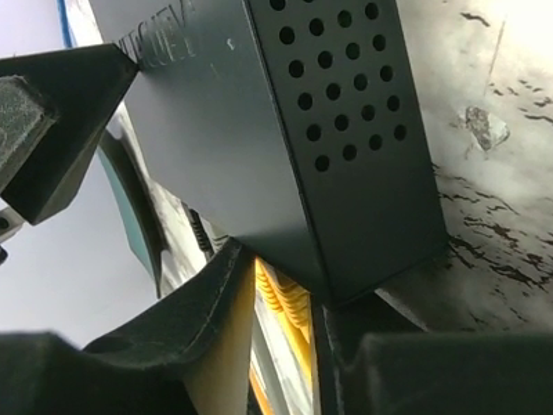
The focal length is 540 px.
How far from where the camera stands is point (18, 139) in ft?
0.438

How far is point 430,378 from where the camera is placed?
3.2 centimetres

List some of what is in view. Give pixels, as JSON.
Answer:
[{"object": "yellow plug", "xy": [286, 311]}]

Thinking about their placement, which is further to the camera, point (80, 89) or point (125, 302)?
point (125, 302)

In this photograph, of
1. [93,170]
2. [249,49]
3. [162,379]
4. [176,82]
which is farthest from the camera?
[93,170]

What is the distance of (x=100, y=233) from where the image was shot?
70.5 cm

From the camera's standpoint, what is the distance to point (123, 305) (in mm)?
748

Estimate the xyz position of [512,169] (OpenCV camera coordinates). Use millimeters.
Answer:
(33, -5, 75)

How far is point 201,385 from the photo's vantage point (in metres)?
0.069

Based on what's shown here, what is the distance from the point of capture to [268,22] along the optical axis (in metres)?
0.076

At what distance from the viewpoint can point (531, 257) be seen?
7.8cm

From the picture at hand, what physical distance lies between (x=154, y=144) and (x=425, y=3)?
13.0cm

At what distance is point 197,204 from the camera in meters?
0.162

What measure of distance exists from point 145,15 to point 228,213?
5.2 centimetres

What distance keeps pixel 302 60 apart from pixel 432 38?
0.020 meters

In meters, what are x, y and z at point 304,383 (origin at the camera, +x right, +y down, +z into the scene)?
(0.012, 0.072, 0.229)

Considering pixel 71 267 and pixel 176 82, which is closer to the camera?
pixel 176 82

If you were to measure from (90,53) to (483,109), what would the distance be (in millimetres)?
135
